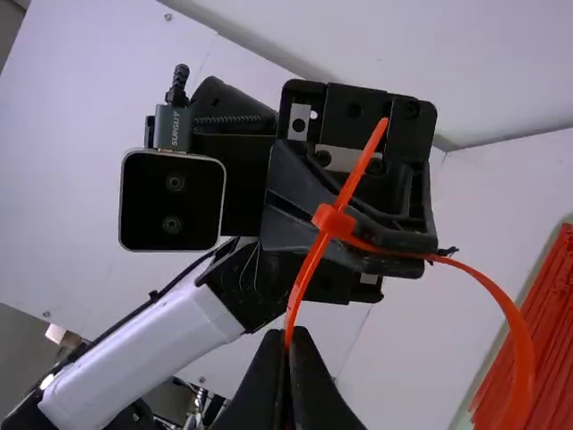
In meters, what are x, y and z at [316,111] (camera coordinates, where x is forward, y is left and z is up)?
(0.161, -0.013, 0.049)

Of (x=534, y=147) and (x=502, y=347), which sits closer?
(x=502, y=347)

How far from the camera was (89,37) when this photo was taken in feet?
2.50

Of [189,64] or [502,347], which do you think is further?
[189,64]

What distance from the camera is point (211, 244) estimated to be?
0.15m

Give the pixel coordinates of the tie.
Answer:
(309, 270)

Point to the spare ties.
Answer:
(557, 296)

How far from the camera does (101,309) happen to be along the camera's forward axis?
811 millimetres

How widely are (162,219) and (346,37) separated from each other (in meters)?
0.61

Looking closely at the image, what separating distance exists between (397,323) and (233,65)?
664 millimetres

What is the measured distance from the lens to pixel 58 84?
76.5 centimetres

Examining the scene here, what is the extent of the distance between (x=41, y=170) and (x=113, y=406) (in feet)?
2.27

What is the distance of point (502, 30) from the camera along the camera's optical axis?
1.427ft

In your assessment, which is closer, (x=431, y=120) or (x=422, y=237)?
(x=422, y=237)

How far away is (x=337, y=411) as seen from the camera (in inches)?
2.21

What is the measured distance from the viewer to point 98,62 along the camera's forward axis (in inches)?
30.25

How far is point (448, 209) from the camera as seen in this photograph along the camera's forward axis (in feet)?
2.38

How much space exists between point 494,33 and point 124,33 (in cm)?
72.3

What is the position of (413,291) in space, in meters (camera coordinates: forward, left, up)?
(0.713, -0.255, -0.147)
